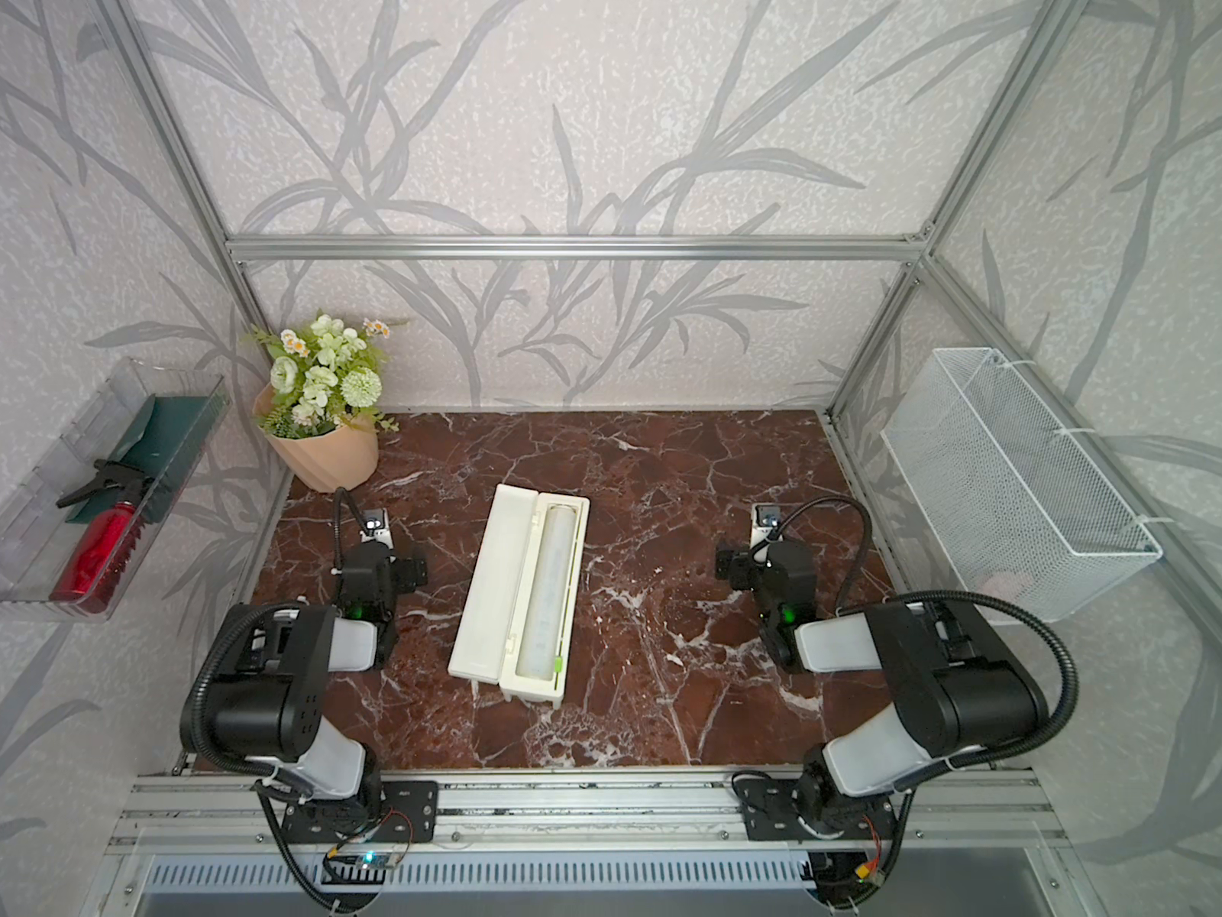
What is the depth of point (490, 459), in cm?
115.2
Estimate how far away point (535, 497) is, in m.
0.99
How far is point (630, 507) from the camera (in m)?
1.07
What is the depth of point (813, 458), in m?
1.15
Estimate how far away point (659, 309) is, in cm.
109.0
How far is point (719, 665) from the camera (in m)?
0.88
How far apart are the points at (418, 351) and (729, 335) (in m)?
0.64
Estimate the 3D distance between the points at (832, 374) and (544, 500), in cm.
70.1
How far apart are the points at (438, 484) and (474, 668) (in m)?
0.41
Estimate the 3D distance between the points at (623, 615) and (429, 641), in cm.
32.0
